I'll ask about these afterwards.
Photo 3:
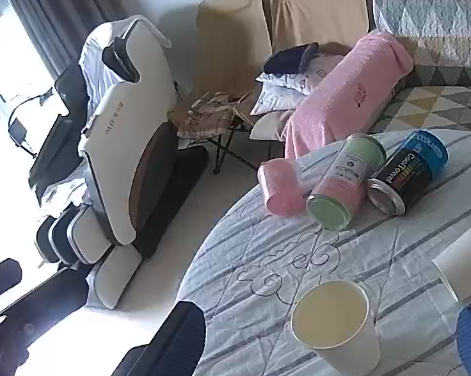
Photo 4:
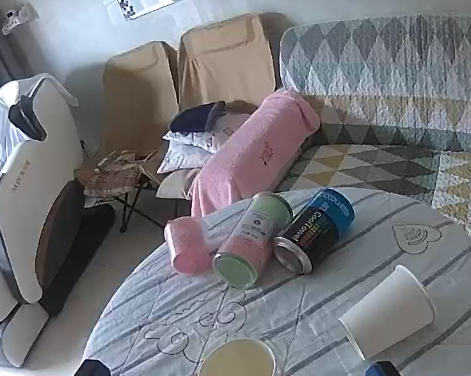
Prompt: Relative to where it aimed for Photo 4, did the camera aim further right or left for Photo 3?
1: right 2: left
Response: 2

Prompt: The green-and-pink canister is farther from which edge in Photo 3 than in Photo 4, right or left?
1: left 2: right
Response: 1

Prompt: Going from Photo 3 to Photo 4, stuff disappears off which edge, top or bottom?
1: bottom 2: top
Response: 1

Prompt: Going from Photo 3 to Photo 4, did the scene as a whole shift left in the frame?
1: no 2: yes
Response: 2

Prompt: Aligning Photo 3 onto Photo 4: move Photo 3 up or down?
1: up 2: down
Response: 2

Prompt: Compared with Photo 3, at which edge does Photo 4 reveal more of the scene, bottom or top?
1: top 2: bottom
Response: 1

